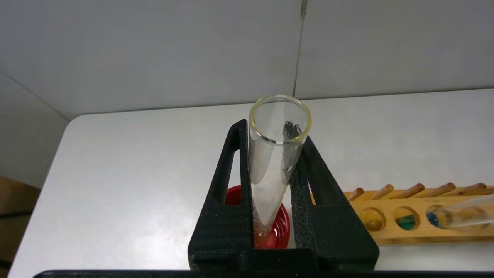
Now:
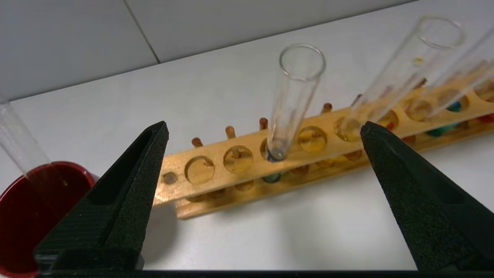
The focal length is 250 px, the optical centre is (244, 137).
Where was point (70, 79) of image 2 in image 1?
[222, 99]
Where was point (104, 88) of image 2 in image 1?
[248, 112]
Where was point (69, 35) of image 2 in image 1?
[244, 70]
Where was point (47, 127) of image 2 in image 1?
[199, 136]
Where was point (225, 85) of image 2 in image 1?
[358, 132]
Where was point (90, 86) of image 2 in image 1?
[236, 107]
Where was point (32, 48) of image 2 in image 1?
[212, 75]
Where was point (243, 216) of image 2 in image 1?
hidden
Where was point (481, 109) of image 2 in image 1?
out of view
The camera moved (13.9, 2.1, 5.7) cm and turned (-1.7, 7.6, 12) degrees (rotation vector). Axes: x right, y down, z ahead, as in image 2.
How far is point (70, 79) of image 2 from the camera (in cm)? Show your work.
Match in image 1: (222, 99)
Lens distortion: small
With the camera's turn undone = (222, 99) rotated by (1.7, -7.6, -12) degrees = (180, 100)
Shift in x = 180 - 70 = 110 px
Pixels from centre = 180 - 244 = -64 px
Depth = (focal length * move right - pixels from centre * move ahead) / shift = (250 * 13.9 - (-64) * 5.7) / 110 = (3475 - (-364.8)) / 110 = 3839.8 / 110 = 34.9 cm
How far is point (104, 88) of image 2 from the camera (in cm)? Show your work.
Match in image 1: (248, 112)
Lens distortion: small
With the camera's turn undone = (248, 112) rotated by (1.7, -7.6, -12) degrees = (209, 107)
Shift in x = 209 - 104 = 105 px
Pixels from centre = 209 - 244 = -35 px
Depth = (focal length * move right - pixels from centre * move ahead) / shift = (250 * 13.9 - (-35) * 5.7) / 105 = (3475 - (-199.5)) / 105 = 3674.5 / 105 = 35.0 cm
